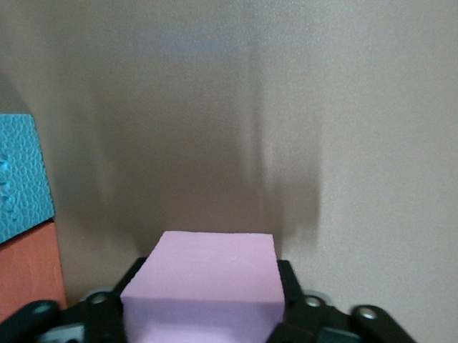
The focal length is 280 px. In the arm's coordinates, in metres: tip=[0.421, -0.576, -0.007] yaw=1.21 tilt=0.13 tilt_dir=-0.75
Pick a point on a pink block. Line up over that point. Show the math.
Pink block: pixel (205, 287)
Going straight down, the gripper lands at: (214, 277)
Offset right in the picture ≈ 0.003 m
Offset up in the picture ≈ 0.027 m, after correcting for the viewing angle (in raw pixels, the point is below the landing spot)
Picture right, in the arm's axes = (cos(yaw), sin(yaw)) = (cos(1.21), sin(1.21)) = (0.353, 0.936)
Picture up, in the arm's axes = (-sin(yaw), cos(yaw)) = (-0.936, 0.353)
Move = offset right · picture right + offset up · picture up = 0.003 · (0.353, 0.936) + 0.027 · (-0.936, 0.353) = (-0.024, 0.012) m
New position = tip + move = (0.421, -0.576) + (-0.024, 0.012) = (0.397, -0.564) m
Length of the move = √((-0.024)² + 0.012²) = 0.027 m
Lined up already (within 0.02 m)? 0.027 ≥ 0.02, so no
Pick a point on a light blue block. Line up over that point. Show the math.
Light blue block: pixel (26, 201)
Going straight down, the gripper lands at: (214, 277)
Offset right in the picture ≈ -0.094 m
Offset up in the picture ≈ 0.053 m
Picture right, in the arm's axes = (cos(yaw), sin(yaw)) = (cos(1.21), sin(1.21)) = (0.353, 0.936)
Picture up, in the arm's axes = (-sin(yaw), cos(yaw)) = (-0.936, 0.353)
Move = offset right · picture right + offset up · picture up = -0.094 · (0.353, 0.936) + 0.053 · (-0.936, 0.353) = (-0.083, -0.069) m
New position = tip + move = (0.421, -0.576) + (-0.083, -0.069) = (0.338, -0.645) m
Length of the move = √((-0.083)² + (-0.069)²) = 0.108 m
Lined up already (within 0.02 m)? 0.108 ≥ 0.02, so no
